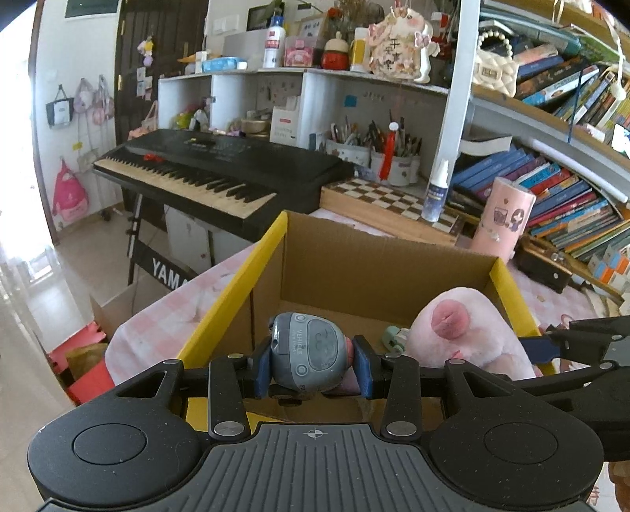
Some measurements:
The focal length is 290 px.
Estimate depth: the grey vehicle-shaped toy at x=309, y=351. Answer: Looks like 12.3 centimeters.
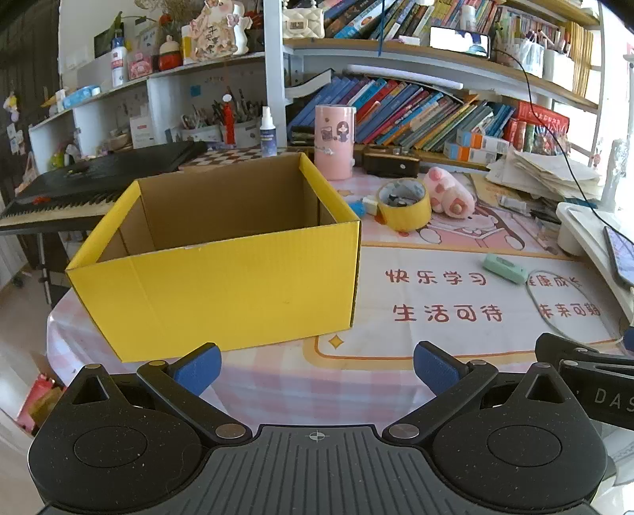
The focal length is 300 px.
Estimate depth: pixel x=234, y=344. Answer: Looks like 25.4 centimeters.
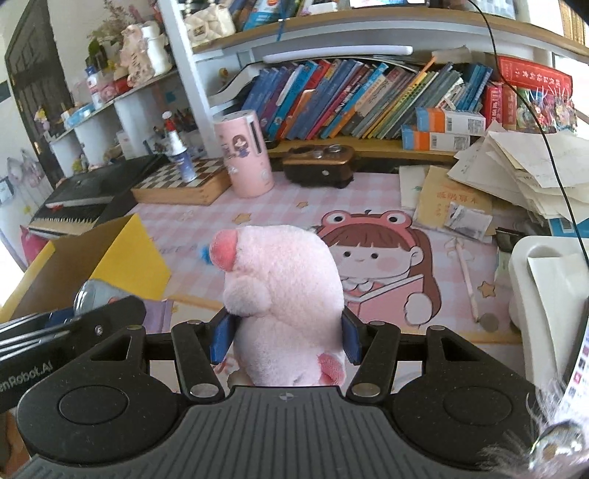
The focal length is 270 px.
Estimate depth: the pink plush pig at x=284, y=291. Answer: Looks like 11.6 centimeters.
